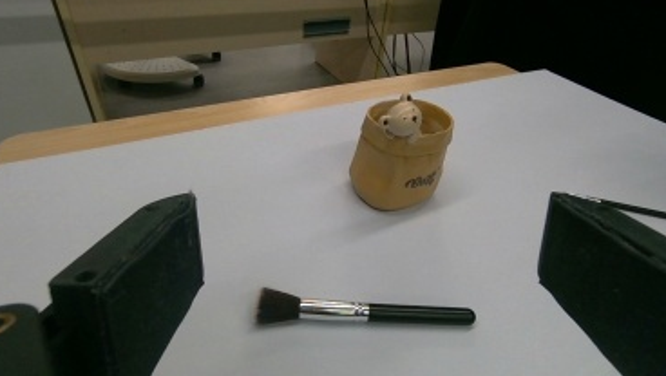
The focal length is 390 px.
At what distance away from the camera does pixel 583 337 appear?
26.7 cm

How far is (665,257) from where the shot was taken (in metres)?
0.063

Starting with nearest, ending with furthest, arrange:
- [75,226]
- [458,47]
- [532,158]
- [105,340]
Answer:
[105,340], [75,226], [532,158], [458,47]

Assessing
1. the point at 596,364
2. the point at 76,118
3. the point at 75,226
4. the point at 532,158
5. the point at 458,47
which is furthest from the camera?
the point at 458,47

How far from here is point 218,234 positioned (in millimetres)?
319

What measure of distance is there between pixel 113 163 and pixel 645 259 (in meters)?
0.418

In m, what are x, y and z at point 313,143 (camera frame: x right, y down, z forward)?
(-0.021, -0.049, 0.439)

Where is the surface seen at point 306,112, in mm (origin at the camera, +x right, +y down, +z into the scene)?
(-33, -94, 495)

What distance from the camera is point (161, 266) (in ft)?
0.258

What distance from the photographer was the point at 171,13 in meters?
1.302

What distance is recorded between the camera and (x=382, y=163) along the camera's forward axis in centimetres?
32.9

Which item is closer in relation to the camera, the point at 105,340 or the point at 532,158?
the point at 105,340

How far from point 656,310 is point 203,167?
37.5cm

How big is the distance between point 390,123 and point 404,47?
5.821 ft

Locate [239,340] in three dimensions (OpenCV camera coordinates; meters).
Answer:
(-0.059, 0.097, 0.247)

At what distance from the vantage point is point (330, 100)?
568 millimetres

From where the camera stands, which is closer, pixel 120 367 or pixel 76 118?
pixel 120 367

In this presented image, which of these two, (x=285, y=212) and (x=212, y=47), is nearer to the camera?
(x=285, y=212)

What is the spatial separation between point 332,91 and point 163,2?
38.90 inches

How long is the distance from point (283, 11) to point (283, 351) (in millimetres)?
1456

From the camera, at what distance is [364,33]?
1.694m

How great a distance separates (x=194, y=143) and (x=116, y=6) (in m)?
1.089

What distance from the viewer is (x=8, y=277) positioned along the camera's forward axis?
270mm
